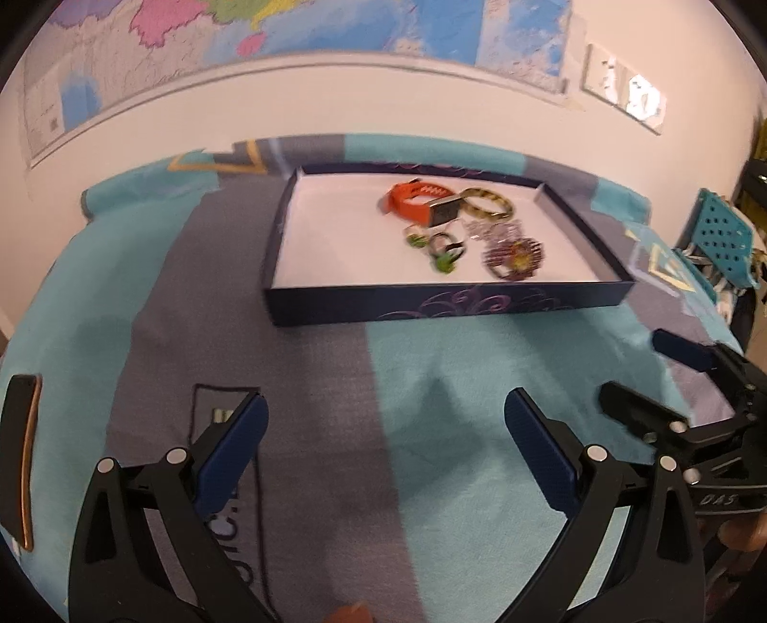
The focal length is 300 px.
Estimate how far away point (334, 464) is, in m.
0.122
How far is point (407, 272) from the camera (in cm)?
21.2
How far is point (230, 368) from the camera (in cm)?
14.9
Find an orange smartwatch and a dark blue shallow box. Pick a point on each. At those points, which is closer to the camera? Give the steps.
Orange smartwatch: pixel (443, 208), depth ≈ 24.6 cm
Dark blue shallow box: pixel (389, 301), depth ≈ 16.8 cm
Comparison: 16.8 < 24.6
Closer: dark blue shallow box
